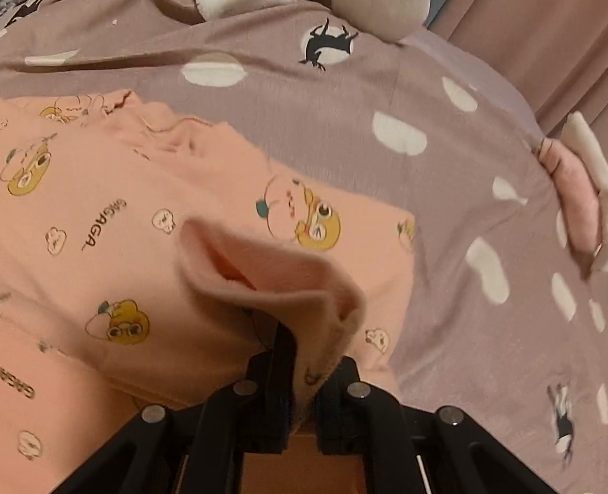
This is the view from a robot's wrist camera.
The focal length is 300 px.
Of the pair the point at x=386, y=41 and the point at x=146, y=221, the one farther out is the point at x=386, y=41.
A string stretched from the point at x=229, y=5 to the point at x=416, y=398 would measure 43.3 centimetres.
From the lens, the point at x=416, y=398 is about 13.8 centimetres away.
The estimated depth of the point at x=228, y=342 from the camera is 10.9 centimetres.
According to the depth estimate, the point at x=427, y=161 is 28.2 centimetres from the camera.
